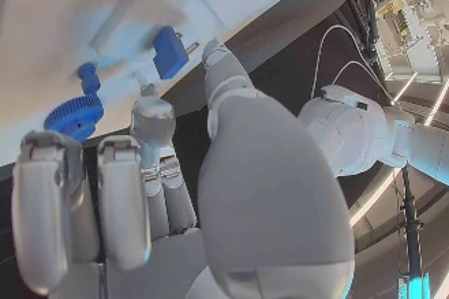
* **the blue block located at <169, 59> range from camera:** 12.4 cm
* **the blue block located at <169, 59> grip opening:** 2.2 cm
